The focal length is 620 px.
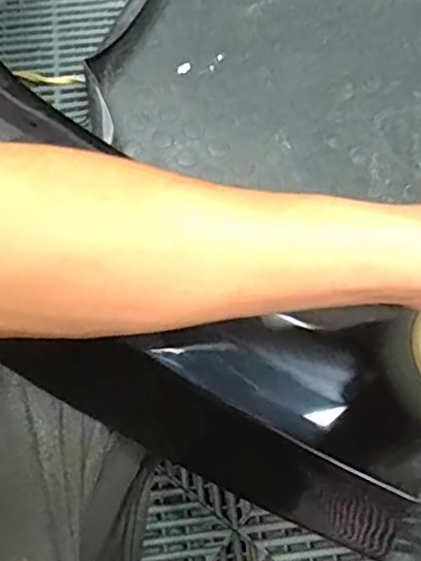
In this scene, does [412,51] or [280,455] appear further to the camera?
[412,51]

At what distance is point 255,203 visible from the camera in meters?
0.28

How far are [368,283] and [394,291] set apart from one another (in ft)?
0.06

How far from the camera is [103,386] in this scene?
73.9 centimetres

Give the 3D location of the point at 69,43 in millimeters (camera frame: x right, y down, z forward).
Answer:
(-168, -283, 772)

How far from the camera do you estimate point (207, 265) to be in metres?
0.26

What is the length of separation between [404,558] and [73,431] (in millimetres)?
254

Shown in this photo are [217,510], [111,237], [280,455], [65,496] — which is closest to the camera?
[111,237]

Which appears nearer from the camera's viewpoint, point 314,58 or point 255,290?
point 255,290

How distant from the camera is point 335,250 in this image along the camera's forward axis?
27.3 cm

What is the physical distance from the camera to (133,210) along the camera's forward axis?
0.25 meters

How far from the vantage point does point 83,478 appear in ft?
1.40

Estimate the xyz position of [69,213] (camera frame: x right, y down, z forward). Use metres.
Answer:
(-0.054, -0.025, 0.243)

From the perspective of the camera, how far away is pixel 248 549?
51.7 cm

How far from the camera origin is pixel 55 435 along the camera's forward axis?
433 millimetres

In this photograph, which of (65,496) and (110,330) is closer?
(110,330)

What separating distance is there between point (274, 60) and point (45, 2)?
0.29 metres

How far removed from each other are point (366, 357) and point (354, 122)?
0.32 metres

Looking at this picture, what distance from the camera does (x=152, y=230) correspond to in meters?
0.26

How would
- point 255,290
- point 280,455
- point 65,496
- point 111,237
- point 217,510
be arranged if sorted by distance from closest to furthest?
point 111,237 < point 255,290 < point 65,496 < point 217,510 < point 280,455

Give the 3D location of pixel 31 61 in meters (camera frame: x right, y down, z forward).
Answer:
(-0.208, -0.253, 0.748)

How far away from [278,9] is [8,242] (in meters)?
0.64

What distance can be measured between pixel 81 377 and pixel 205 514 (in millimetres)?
268
